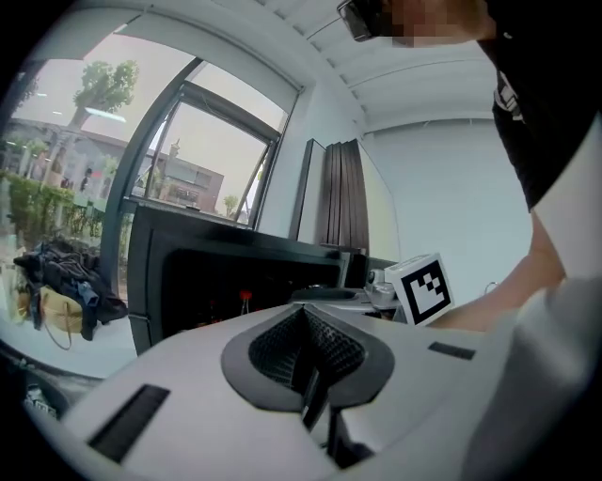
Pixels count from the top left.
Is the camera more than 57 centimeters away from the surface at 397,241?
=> yes
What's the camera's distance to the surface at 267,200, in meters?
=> 1.004 meters
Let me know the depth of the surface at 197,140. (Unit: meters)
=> 0.746 meters
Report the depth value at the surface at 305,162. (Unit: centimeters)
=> 88.1 centimeters
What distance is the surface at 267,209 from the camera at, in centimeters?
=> 97.7 centimeters
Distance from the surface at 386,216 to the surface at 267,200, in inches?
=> 34.6 inches
